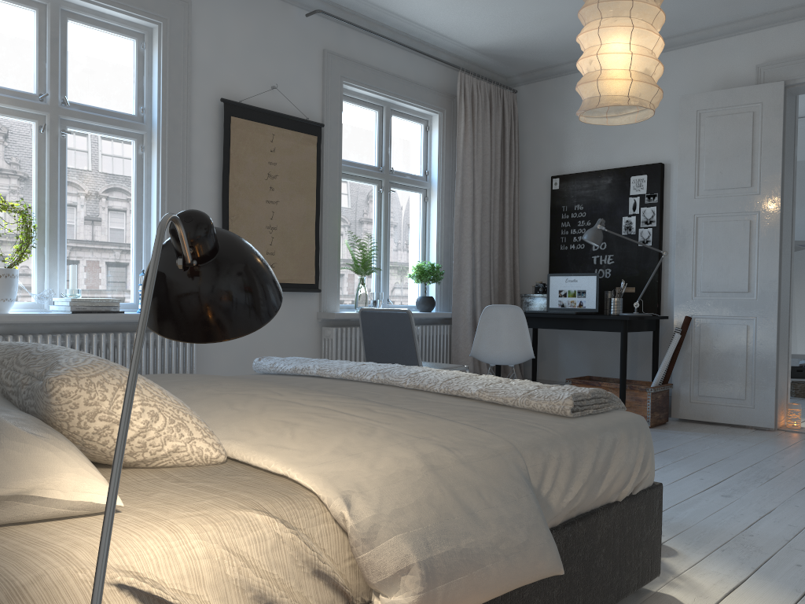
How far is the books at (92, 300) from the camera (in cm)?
356.8
